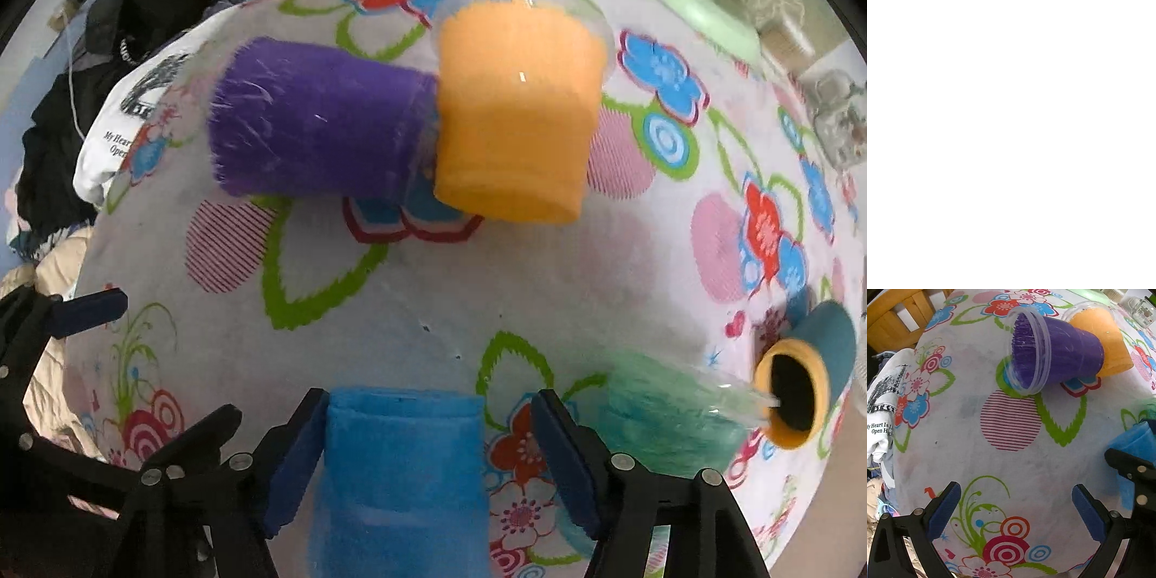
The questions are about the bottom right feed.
the floral tablecloth near (x=1014, y=462) ↔ the purple cup near (x=1054, y=355) distance:
0.094 metres
the floral tablecloth near (x=1014, y=462) depth from viewpoint:
0.122 metres
the purple cup near (x=1054, y=355) distance from lens:
0.073 metres
depth to the spot at (x=1088, y=389):
0.133 metres
viewer distance to the spot at (x=1057, y=357):
0.075 metres
